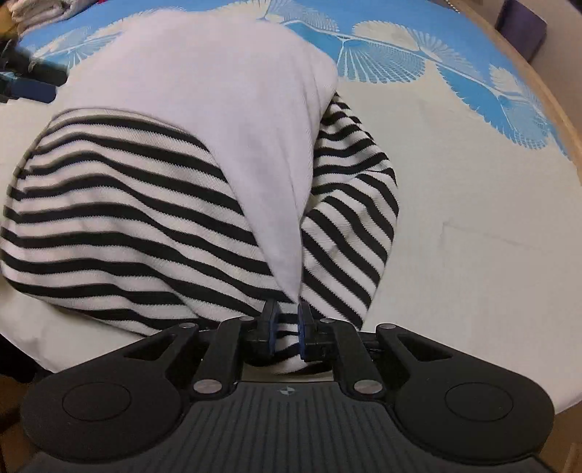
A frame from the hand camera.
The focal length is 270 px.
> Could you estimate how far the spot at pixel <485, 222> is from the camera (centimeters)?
Close to 23.6 centimeters.
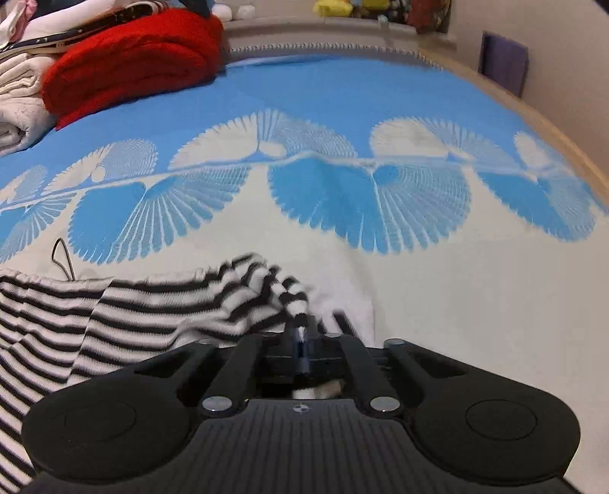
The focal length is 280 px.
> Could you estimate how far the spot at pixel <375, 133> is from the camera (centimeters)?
Close to 41.2 centimeters.
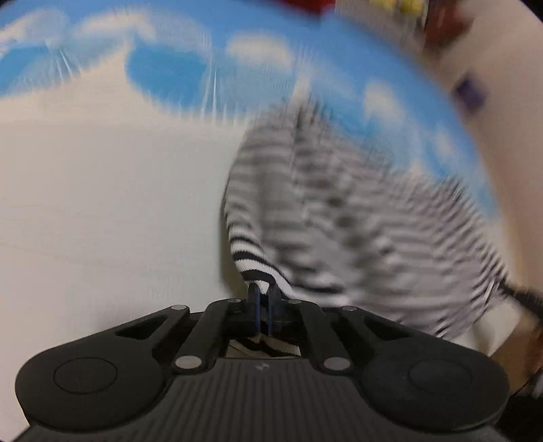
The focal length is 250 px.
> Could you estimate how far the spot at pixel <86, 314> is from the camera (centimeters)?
Close to 15.3 centimeters.
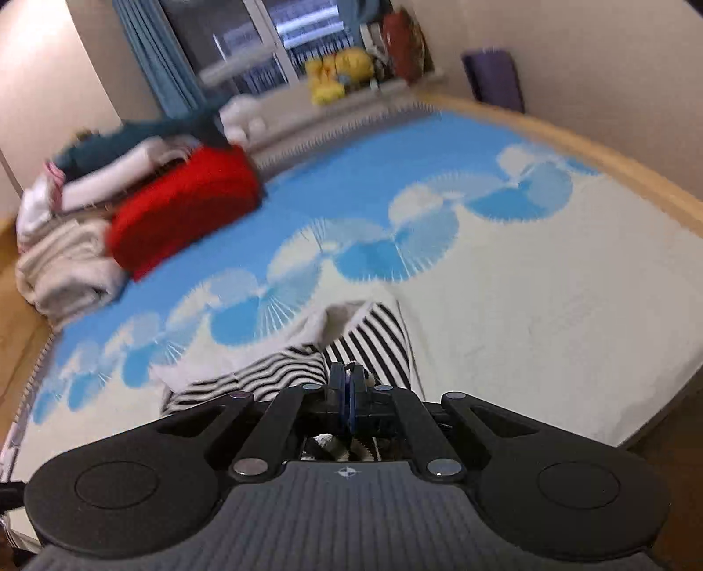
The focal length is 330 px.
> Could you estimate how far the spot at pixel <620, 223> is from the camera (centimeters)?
Close to 43.3 centimeters.
